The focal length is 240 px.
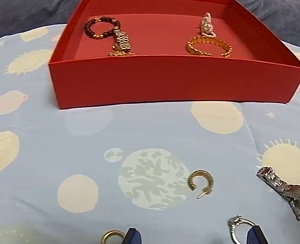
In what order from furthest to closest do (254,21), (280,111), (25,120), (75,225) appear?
1. (254,21)
2. (280,111)
3. (25,120)
4. (75,225)

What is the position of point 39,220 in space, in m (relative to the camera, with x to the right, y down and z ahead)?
(-0.076, 0.059, 0.137)

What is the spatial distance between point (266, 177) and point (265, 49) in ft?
0.614

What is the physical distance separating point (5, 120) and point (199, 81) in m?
0.184

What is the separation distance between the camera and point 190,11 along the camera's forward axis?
0.382m

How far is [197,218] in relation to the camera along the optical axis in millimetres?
143

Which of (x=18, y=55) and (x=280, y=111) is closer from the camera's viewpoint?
(x=280, y=111)

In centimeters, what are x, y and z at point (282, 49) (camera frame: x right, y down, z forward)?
(14.6, -9.2, 24.0)

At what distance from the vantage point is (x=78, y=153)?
0.176 m

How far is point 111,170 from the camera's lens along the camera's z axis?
0.166 metres

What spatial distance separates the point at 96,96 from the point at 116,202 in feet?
0.319

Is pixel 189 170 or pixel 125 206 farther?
pixel 189 170

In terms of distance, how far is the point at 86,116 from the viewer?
20.3 centimetres

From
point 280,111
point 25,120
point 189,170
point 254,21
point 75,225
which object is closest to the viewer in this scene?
point 75,225

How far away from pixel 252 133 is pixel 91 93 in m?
0.146

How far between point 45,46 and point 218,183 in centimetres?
28.4

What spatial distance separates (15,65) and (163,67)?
201 mm

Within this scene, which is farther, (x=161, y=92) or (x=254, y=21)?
(x=254, y=21)

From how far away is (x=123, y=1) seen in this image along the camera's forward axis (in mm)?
361

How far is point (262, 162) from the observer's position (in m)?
0.178

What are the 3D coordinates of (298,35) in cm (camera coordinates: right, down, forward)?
(54.5, -37.0, 75.9)

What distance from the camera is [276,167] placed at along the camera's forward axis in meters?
0.175

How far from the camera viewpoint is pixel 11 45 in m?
0.306
